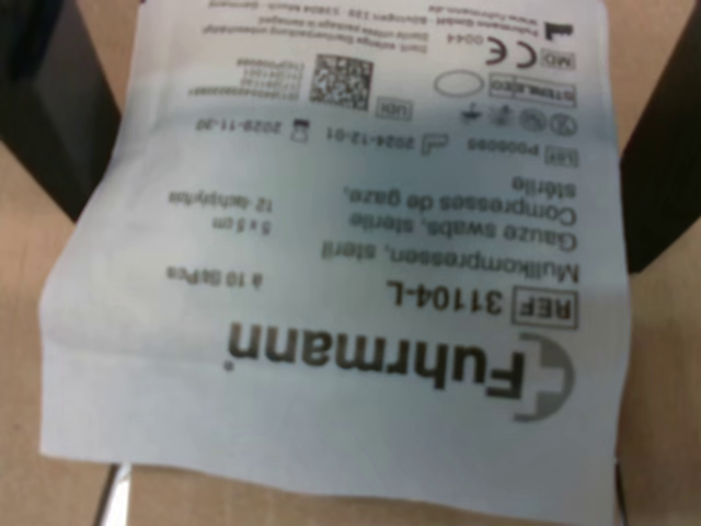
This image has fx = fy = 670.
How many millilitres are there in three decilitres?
There are 300 millilitres in three decilitres.
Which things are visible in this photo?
White gauze packet, dark gripper fingers, brown surface
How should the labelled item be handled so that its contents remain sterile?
It should be gripped gently, without puncturing or tearing its wrapping.
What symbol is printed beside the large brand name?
A grey cross with a curved outline is printed beside it.
How far off is the packet seen at (341,252) from whoever took this picture (m)?
0.081
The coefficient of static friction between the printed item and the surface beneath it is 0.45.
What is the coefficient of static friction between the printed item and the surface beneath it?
The coefficient of static friction is 0.45.
How far is pixel (206,21) away from the packet seen at (341,252) (m)?
0.040
What's the as-the-crow-flies distance from pixel (186,175) to pixel (539,251) (m)?
0.044
